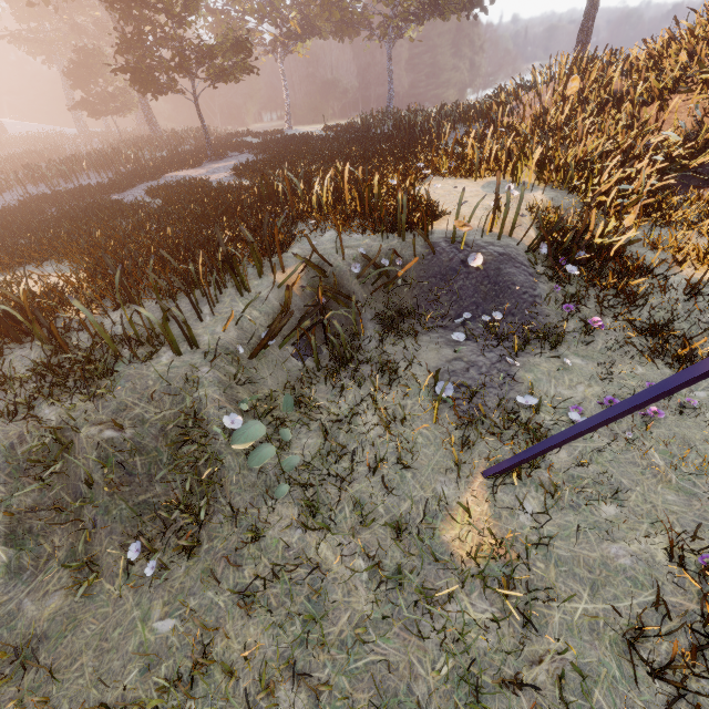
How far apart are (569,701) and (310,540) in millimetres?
2524

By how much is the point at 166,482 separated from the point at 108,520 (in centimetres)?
67

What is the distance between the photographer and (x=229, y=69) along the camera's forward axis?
18.8 m

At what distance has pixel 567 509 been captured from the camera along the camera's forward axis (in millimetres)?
3889

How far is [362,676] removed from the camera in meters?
3.00

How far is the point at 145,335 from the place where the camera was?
5.84 meters

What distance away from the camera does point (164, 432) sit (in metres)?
4.66

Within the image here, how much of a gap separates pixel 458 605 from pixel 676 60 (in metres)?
18.5

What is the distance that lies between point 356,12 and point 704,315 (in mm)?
35124

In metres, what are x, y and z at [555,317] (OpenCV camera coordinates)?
(3.68, -0.68, 6.49)

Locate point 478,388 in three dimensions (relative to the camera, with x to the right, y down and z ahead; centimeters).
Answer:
(190, 52, 546)

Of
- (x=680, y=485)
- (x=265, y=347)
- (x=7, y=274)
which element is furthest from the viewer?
(x=7, y=274)

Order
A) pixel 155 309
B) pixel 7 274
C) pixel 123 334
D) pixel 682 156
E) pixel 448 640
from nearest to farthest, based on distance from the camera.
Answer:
pixel 448 640 → pixel 123 334 → pixel 155 309 → pixel 7 274 → pixel 682 156

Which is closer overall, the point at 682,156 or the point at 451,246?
the point at 451,246

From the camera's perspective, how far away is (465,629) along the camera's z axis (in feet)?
10.4

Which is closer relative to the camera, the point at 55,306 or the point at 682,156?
the point at 55,306

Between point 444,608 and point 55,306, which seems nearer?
point 444,608

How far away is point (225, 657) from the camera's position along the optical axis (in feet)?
10.5

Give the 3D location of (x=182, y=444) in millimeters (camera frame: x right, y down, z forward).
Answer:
(-2154, 1129, 4434)

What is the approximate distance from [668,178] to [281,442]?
47.1ft

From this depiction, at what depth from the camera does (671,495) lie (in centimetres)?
387

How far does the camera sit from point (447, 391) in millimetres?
5039

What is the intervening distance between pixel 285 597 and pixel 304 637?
40 cm
